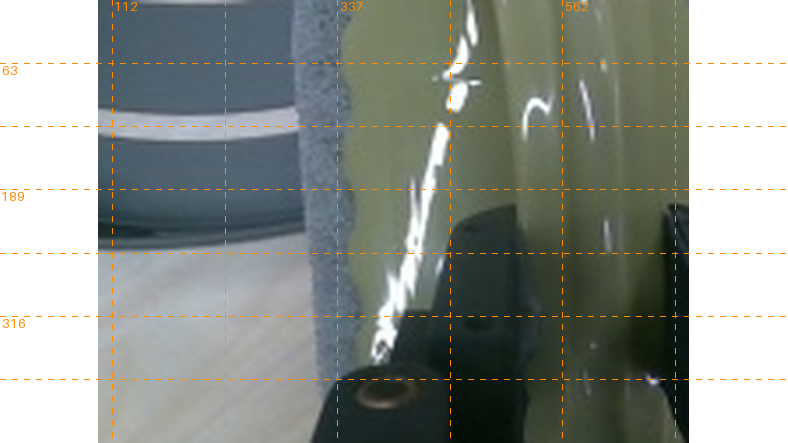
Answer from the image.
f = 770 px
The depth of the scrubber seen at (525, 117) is 97 mm.
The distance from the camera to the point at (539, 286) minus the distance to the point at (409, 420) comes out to 32 mm.
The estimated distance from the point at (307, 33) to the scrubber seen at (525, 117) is 51 mm.
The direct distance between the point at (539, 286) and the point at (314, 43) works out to 60 mm.
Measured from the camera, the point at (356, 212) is 129 mm away.
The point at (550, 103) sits 96 mm from the camera.
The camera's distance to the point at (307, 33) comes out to 133 mm.
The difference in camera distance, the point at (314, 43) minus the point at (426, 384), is 61 mm.
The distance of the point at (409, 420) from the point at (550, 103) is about 47 mm.
